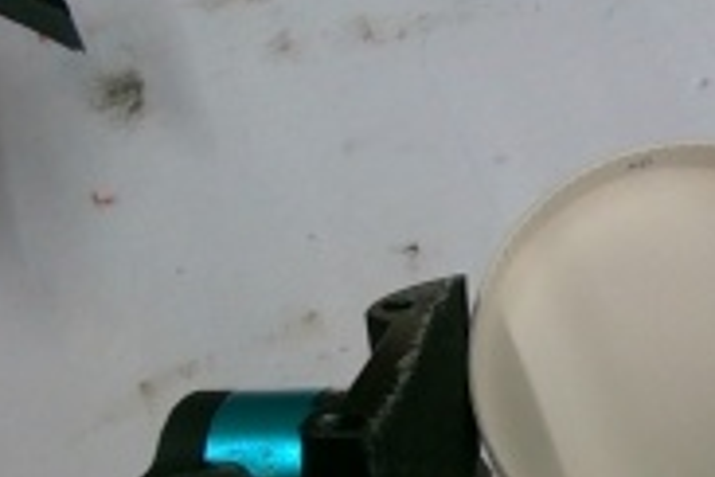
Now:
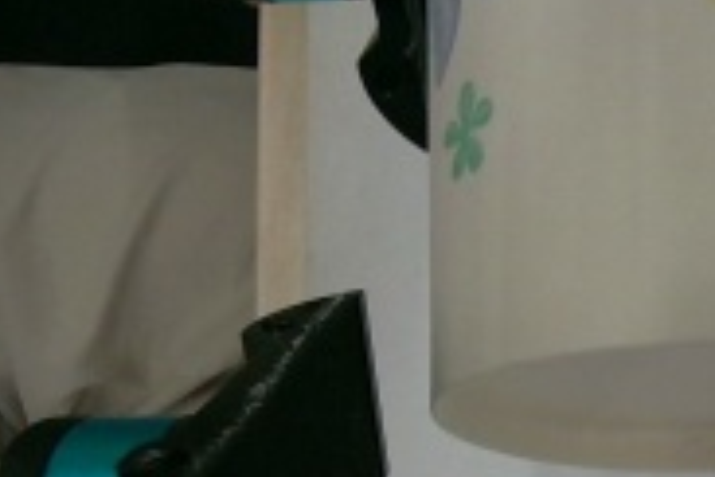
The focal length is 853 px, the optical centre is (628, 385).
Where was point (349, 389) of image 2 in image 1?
on the gripper
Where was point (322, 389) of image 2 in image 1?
on the gripper
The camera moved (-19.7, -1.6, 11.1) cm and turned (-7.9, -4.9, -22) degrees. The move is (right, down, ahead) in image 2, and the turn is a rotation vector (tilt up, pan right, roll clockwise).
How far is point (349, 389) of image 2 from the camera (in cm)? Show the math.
In image 1: it moves with the camera, so can't triangulate
Depth ≈ 9.3 cm
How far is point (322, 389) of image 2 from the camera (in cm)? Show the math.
In image 1: it moves with the camera, so can't triangulate
Depth ≈ 8.7 cm
